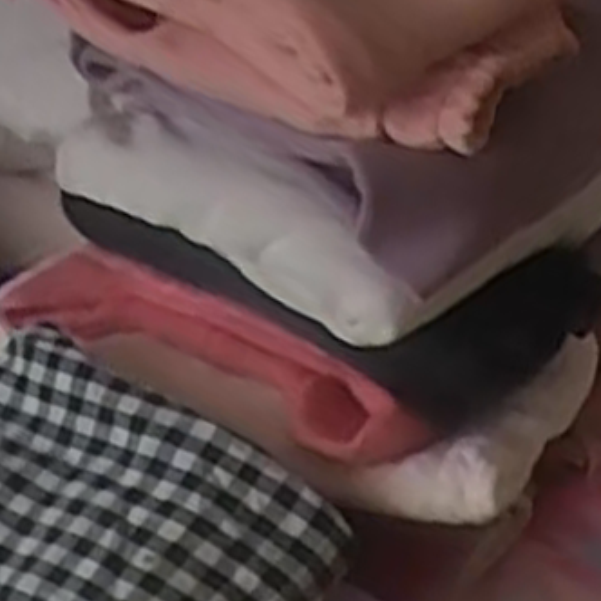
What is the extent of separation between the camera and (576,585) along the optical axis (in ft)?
2.398

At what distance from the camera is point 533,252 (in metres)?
0.631

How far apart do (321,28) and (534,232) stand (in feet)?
0.561

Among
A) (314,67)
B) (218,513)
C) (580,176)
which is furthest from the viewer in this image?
(580,176)

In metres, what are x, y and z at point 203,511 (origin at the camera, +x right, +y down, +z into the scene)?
(-0.039, 0.085, 0.566)

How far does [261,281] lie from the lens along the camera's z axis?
620mm

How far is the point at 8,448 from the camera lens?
0.617 meters

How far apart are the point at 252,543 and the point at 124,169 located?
18.2 cm

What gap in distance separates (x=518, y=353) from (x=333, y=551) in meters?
0.141

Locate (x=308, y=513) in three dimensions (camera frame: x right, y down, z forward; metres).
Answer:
(0.003, 0.086, 0.569)

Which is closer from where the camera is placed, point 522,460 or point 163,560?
point 163,560

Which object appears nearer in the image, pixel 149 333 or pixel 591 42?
pixel 591 42

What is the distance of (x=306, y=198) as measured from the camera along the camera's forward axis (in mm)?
593

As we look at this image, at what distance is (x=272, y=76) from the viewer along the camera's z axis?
54.0 centimetres

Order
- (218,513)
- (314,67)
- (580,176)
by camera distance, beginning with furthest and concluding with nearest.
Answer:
(580,176) > (218,513) > (314,67)

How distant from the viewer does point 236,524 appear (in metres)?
0.565

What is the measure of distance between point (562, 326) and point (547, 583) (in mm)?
156

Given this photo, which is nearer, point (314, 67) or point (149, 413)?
point (314, 67)

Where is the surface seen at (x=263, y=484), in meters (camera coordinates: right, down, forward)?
(-0.015, 0.075, 0.572)

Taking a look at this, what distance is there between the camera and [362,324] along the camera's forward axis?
22.94 inches

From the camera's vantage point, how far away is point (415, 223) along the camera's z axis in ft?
1.879

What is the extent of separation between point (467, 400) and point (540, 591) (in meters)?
0.136

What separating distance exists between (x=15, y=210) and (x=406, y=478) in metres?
0.424
